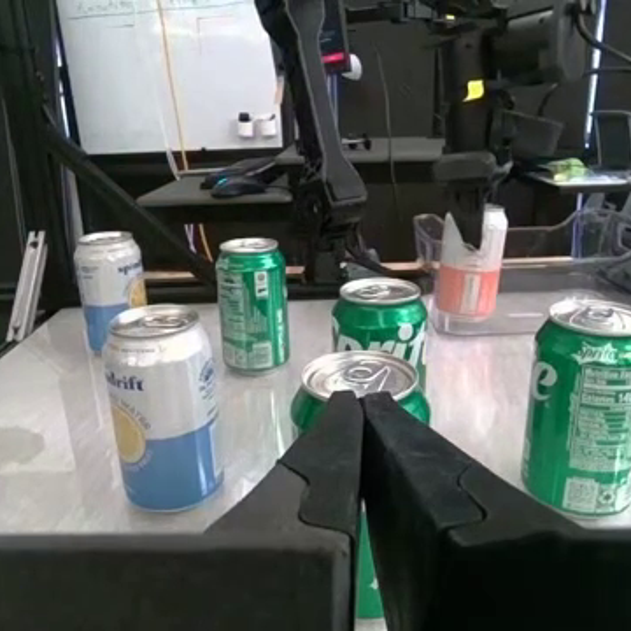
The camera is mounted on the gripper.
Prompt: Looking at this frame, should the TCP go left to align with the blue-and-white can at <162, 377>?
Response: Yes

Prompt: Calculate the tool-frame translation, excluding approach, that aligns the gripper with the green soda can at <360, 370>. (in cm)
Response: The in-plane displacement from the gripper axis to the green soda can at <360, 370> amounts to 1.1 cm to the right and 5.6 cm down.

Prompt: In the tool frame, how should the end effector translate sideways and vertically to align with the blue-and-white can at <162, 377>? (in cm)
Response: You'd move 9.7 cm to the left and 9.1 cm down.

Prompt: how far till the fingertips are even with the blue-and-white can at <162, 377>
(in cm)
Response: It's 19.8 cm.

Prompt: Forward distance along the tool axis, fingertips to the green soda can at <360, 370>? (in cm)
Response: Approx. 13.6 cm.

